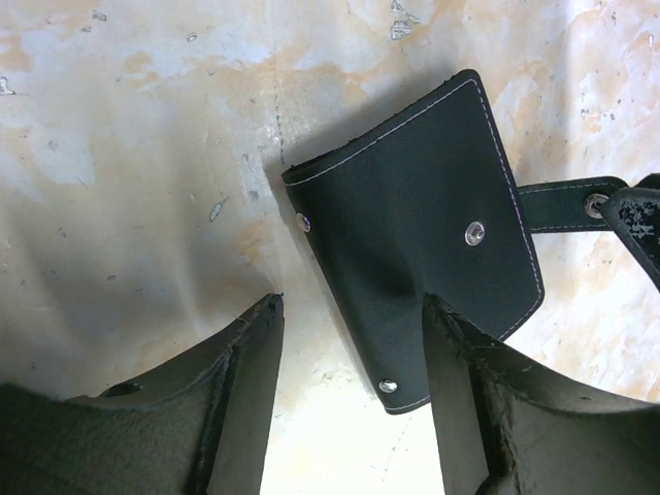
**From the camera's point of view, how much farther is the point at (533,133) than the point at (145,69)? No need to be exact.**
roughly 63 mm

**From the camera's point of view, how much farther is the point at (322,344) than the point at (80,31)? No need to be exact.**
roughly 54 mm

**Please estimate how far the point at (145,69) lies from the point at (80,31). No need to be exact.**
roughly 16 mm

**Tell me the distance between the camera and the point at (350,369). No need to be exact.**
roughly 176 mm

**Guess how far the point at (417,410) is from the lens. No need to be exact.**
roughly 197 mm

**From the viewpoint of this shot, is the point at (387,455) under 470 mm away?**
yes

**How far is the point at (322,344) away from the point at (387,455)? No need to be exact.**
roughly 69 mm

